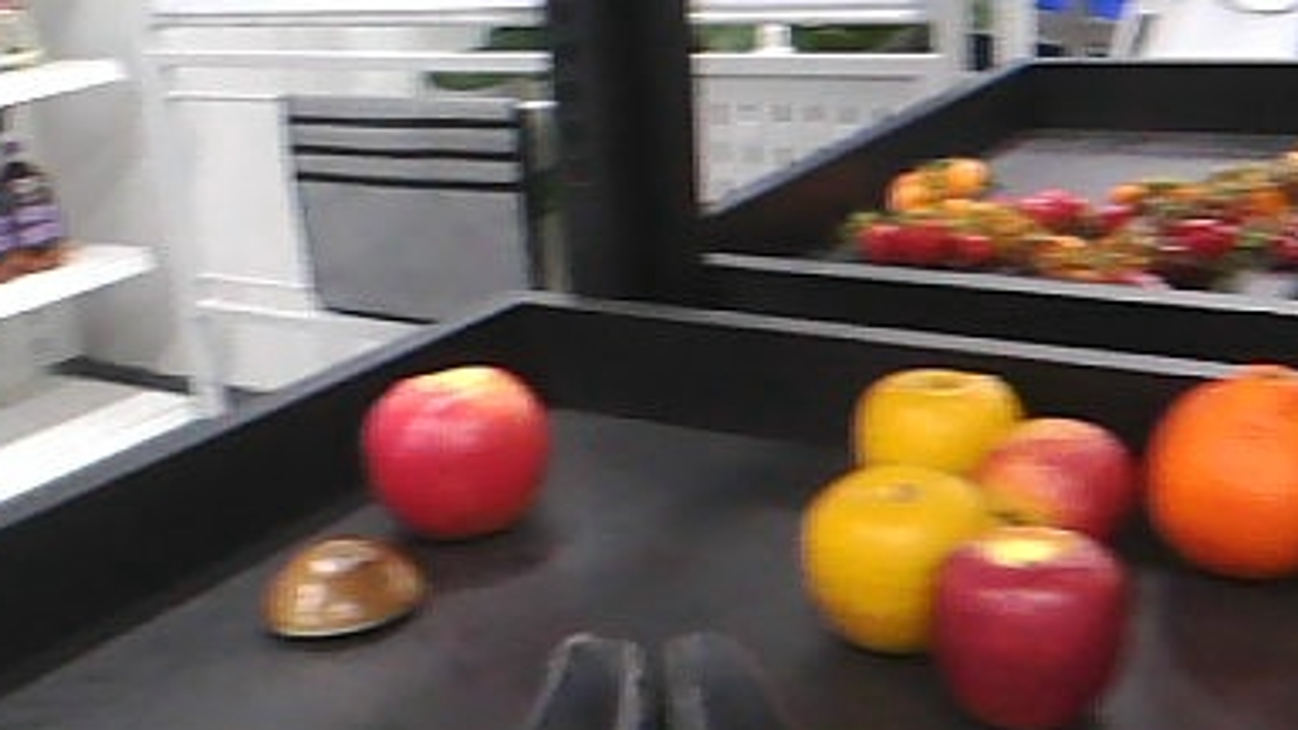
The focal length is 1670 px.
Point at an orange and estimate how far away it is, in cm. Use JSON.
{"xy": [1259, 468], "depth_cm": 72.9}
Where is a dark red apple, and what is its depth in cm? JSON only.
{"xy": [1066, 474], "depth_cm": 76.7}
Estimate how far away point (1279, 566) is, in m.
0.742
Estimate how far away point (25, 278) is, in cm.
256.0
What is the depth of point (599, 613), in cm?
78.5
